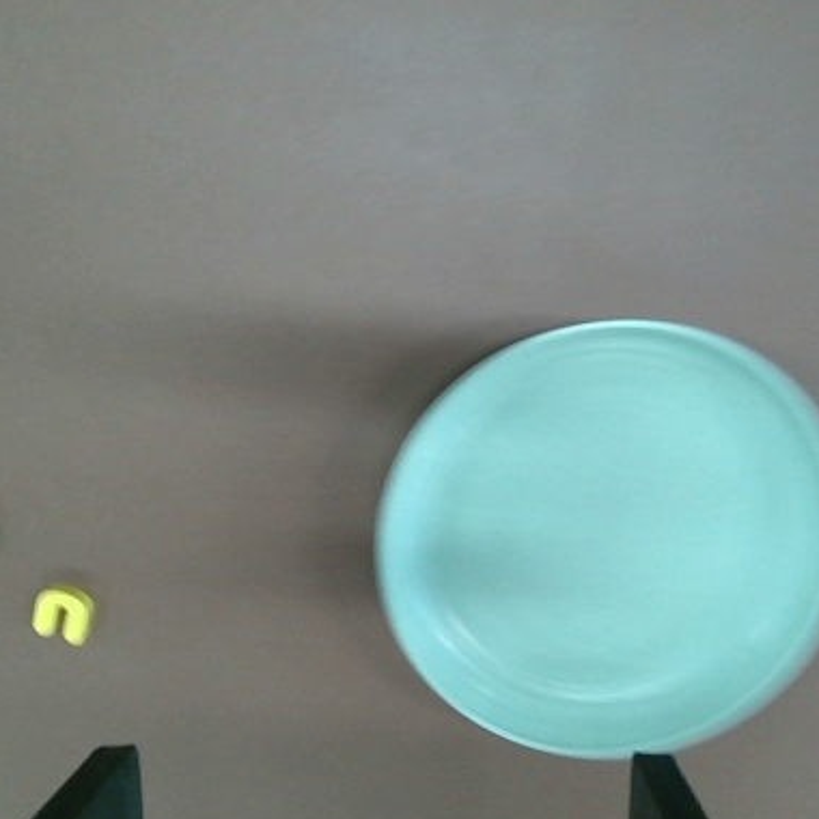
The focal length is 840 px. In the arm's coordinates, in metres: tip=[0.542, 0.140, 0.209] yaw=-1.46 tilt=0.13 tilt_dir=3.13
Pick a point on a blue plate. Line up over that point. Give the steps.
Blue plate: at (619, 514)
Going straight down, the gripper lands at: (427, 490)
Error right in the picture ≈ 0.085 m
Error up in the picture ≈ -0.014 m
Picture right, in the arm's axes = (cos(yaw), sin(yaw)) = (cos(-1.46), sin(-1.46)) = (0.111, -0.994)
Picture up, in the arm's axes = (-sin(yaw), cos(yaw)) = (0.994, 0.111)
Move = error right * picture right + error up * picture up = 0.085 * (0.111, -0.994) + (-0.014) * (0.994, 0.111) = (-0.004, -0.086) m
Target = tip + move = (0.542, 0.140) + (-0.004, -0.086) = (0.538, 0.054) m
Distance to move = sqrt((-0.004)^2 + (-0.086)^2) = 0.086 m
Already lined up (within 0.02 m)? 0.086 >= 0.02, so no
